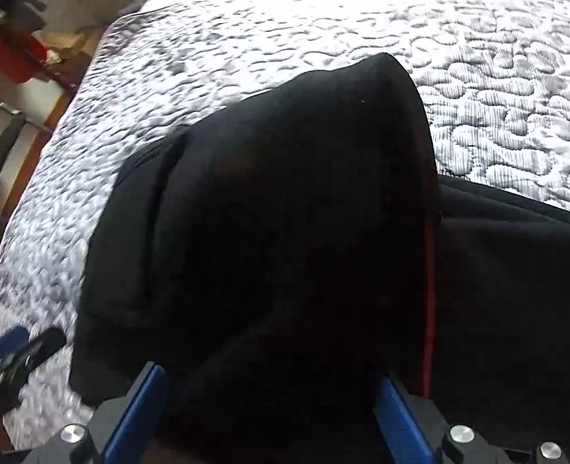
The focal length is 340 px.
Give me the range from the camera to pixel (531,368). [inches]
4.7 in
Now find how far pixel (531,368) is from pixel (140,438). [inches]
6.6 in
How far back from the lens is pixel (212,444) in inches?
6.6 in
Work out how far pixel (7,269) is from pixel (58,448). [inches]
19.1 in
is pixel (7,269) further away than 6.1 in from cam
yes
